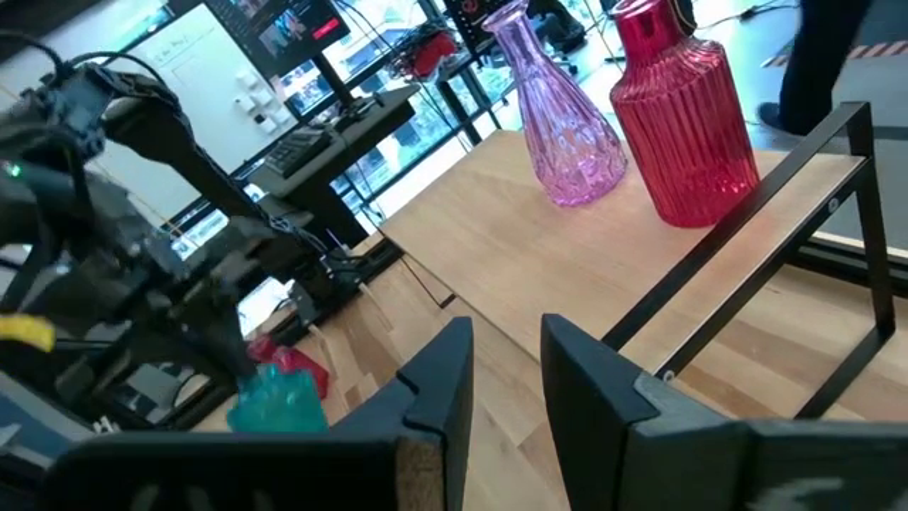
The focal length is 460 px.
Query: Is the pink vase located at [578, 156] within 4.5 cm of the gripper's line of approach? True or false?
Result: False.
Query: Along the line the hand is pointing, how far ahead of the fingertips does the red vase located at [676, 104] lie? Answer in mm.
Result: Approximately 144 mm.
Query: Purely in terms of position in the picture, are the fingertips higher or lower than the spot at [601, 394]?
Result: Higher.
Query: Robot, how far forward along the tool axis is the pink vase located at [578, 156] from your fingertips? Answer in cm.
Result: Approximately 24.8 cm.
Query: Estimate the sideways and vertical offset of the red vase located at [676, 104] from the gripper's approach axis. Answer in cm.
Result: Right by 9.5 cm, up by 4.6 cm.
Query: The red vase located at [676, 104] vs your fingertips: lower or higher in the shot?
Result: Higher.
